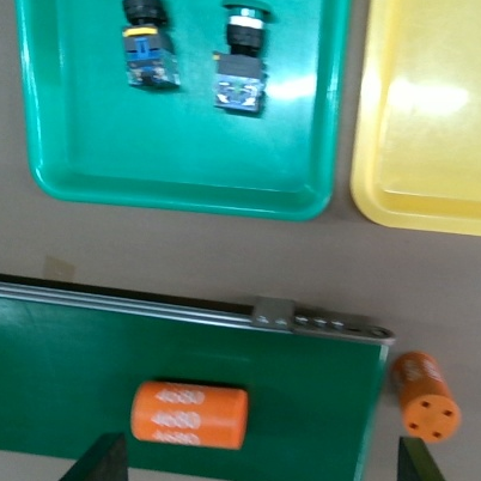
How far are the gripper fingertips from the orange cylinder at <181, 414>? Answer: 217 millimetres.
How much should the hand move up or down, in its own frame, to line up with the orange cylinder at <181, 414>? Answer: Down 68 millimetres.
